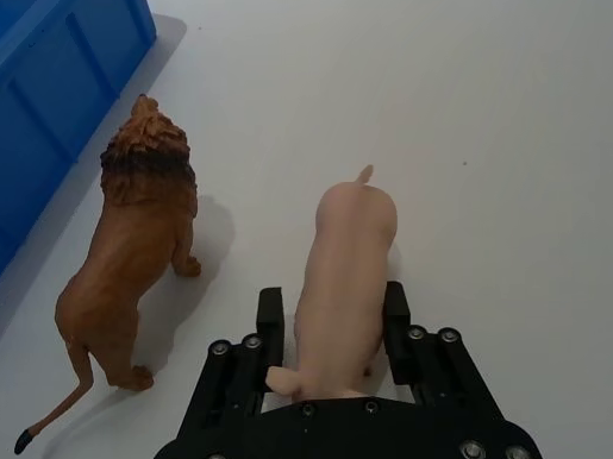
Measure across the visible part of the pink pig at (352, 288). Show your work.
Actual span ≈ 2.8 cm
Opposite edges: (305, 274), (383, 298)
Apparent span = √((383 - 305)² + (298 - 274)²) = 82 px
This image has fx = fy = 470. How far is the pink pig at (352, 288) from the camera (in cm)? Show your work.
Distance = focal length · actual span / apparent span = 470 · 2.8 / 82 = 16.0 cm
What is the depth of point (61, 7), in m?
0.198
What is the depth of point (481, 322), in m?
0.182
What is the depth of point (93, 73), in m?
0.233
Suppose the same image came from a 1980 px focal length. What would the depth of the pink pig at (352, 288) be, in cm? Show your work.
Distance = focal length · actual span / apparent span = 1980 · 2.8 / 82 = 67.6 cm
